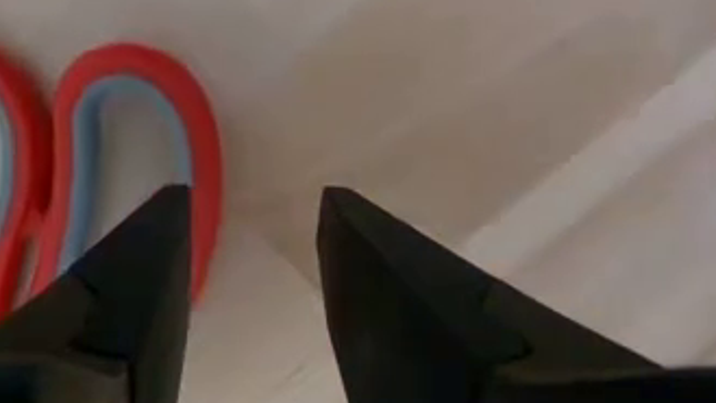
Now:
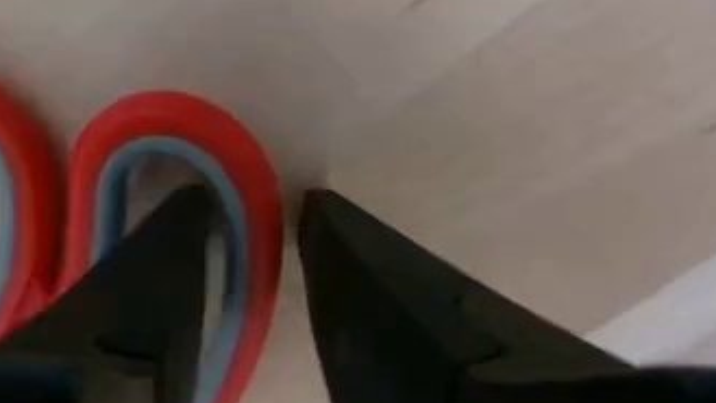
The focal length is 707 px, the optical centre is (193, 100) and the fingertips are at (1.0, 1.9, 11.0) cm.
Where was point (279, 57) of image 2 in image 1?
[213, 14]
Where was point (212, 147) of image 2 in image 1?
[161, 83]
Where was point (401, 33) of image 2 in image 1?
out of view
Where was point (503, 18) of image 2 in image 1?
out of view
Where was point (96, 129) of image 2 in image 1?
[73, 73]
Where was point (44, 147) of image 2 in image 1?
[36, 94]
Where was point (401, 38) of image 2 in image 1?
out of view
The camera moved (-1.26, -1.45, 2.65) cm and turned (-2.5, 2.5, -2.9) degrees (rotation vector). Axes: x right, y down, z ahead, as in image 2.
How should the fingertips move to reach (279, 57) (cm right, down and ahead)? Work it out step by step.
Same point in image 1: (213, 14)
Lens distortion: small
With the camera's turn undone = (213, 14) rotated by (2.5, -2.5, 2.9) degrees = (187, -17)
Parallax in x = 187 - 279 = -92 px
Pixels from centre = 187 - 193 = -6 px
Depth = (focal length * move right - pixels from centre * move ahead) / parallax = (707 * (-1.26) - (-6) * 2.65) / (-92) = (-890.82 - (-15.9)) / (-92) = -874.92 / (-92) = 9.5 cm
Right of the camera = (x - centre x) * depth / focal length = (279 - 193) * 9.5 / 707 = 1.2 cm
Down from the camera = (y - centre y) * depth / focal length = (57 - 100) * 9.5 / 707 = -0.6 cm
From the fingertips = (right, down, depth) - fingertips = (1.2, -0.6, 9.5) - (1.0, 1.9, 11.0) = (0.2, -2.5, -1.5) cm
Would the fingertips close on that exact spot? no
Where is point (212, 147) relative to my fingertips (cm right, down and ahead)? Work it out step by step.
Same point in image 1: (161, 83)
Lens distortion: small
With the camera's turn undone = (161, 83) rotated by (2.5, -2.5, 2.9) degrees = (132, 50)
Parallax in y = 50 - 147 = -97 px
Pixels from centre = 50 - 100 = -50 px
Depth = (focal length * move down - pixels from centre * move ahead) / parallax = (707 * (-1.45) - (-50) * 2.65) / (-97) = (-1025.15 - (-132.5)) / (-97) = -892.65 / (-97) = 9.2 cm
Right of the camera = (x - centre x) * depth / focal length = (212 - 193) * 9.2 / 707 = 0.2 cm
Down from the camera = (y - centre y) * depth / focal length = (147 - 100) * 9.2 / 707 = 0.6 cm
From the fingertips = (right, down, depth) - fingertips = (0.2, 0.6, 9.2) - (1.0, 1.9, 11.0) = (-0.8, -1.3, -1.8) cm
Would the fingertips close on that exact spot? maybe
